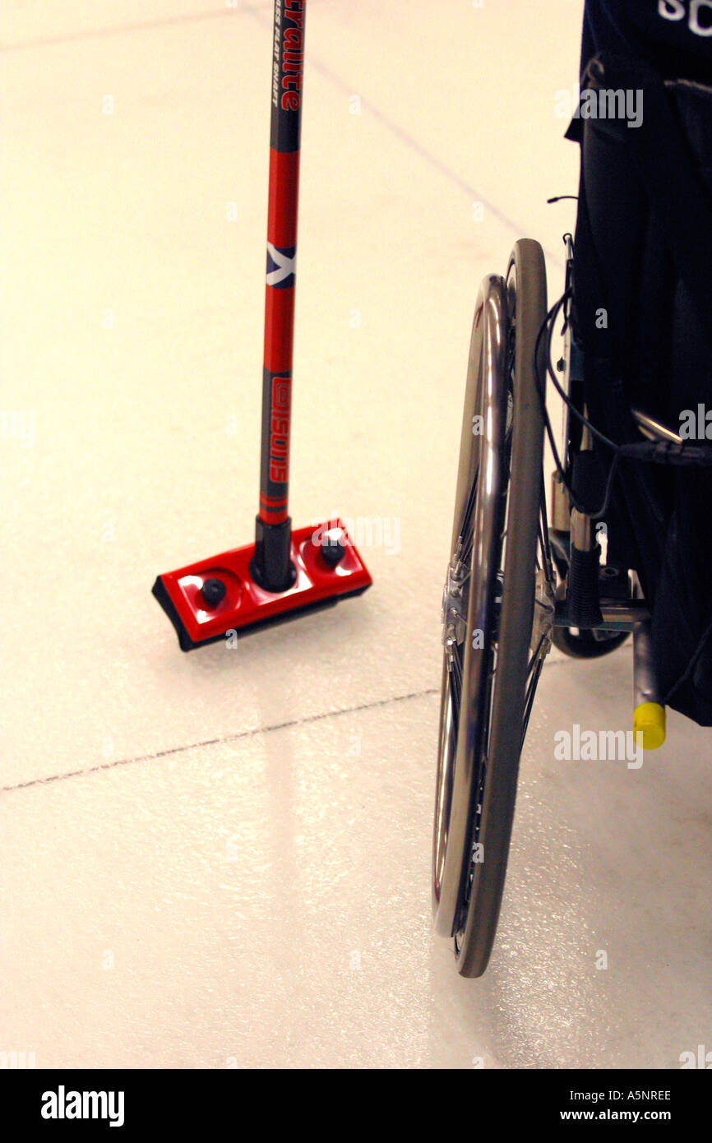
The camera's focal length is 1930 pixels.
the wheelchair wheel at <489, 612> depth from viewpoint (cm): 153
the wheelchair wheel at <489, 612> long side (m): 0.59
